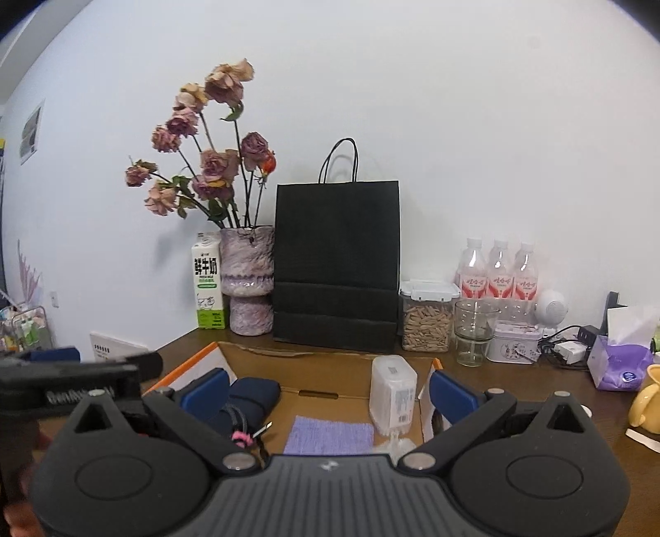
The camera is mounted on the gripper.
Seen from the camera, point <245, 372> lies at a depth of 46 cm.
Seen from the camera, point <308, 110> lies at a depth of 64 cm.
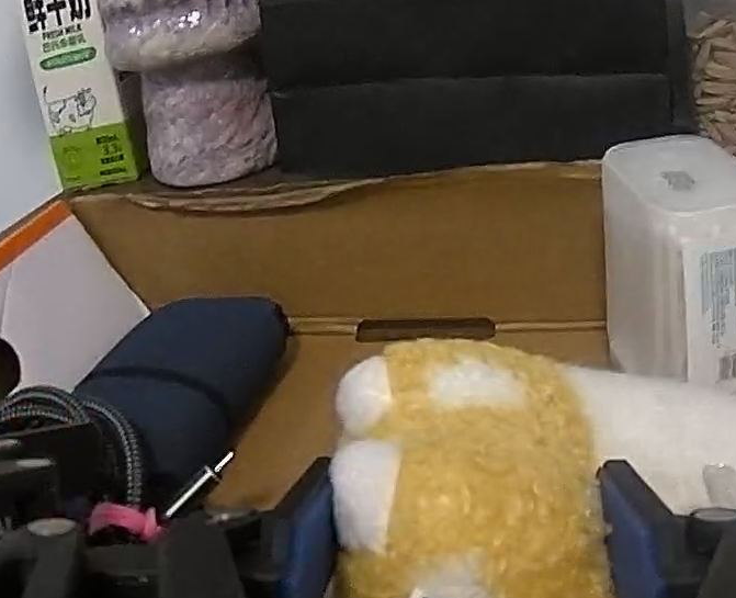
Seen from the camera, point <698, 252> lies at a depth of 22 cm.
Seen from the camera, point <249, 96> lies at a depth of 58 cm.
